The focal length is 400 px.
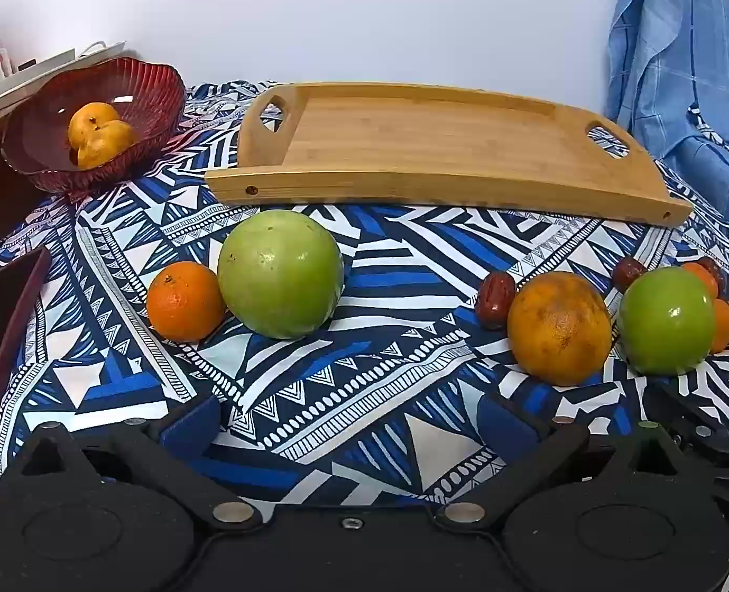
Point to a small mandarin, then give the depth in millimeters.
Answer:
(185, 301), 165 millimeters

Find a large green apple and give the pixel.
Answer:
[280,274]

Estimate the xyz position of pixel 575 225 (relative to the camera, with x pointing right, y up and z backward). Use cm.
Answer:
(15.2, 5.1, -25.3)

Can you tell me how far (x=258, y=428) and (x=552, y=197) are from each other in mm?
235

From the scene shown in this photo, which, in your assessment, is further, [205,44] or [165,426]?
[205,44]

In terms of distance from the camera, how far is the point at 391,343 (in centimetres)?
18.0

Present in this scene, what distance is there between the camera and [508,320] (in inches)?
6.45

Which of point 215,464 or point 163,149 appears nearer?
point 215,464

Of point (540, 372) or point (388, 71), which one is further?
point (388, 71)

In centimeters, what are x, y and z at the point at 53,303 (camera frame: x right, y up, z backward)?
(-20.4, -0.4, -20.0)

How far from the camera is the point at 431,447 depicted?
0.132 m

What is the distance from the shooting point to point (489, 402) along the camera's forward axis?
0.120 metres

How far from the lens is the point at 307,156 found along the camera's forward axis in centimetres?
29.5

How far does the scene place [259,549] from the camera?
1.93 inches

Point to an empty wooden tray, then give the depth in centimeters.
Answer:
[406, 133], 33.3 centimeters

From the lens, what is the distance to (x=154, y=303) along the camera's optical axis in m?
0.165

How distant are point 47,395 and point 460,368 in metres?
0.190

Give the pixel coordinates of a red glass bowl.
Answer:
(153, 91)

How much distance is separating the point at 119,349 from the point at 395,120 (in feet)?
1.047

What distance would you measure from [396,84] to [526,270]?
0.319 metres

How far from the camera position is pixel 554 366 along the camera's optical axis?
0.147 meters
